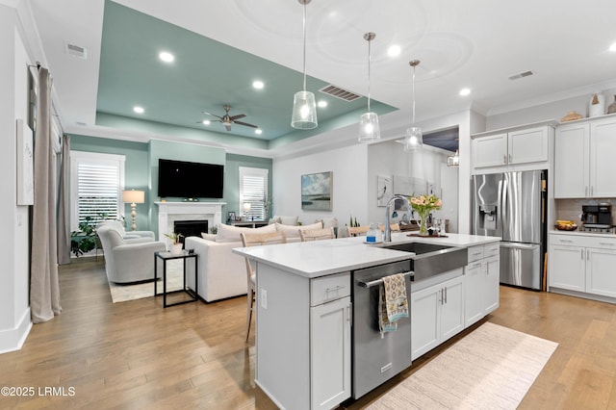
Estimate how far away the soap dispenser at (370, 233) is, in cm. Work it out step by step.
Endpoints: (371, 224), (371, 243)
True size: about 19.4 cm
Apparent size = 243 - 224 = 19 px
Focal length: about 290 px
Depth = focal length * true size / apparent size = 290 * 19.4 / 19 = 296.1 cm
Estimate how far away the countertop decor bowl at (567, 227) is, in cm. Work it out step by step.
Endpoints: (556, 227), (577, 227)
True size: about 31.3 cm
Apparent size = 577 - 556 = 21 px
Depth = focal length * true size / apparent size = 290 * 31.3 / 21 = 432.2 cm
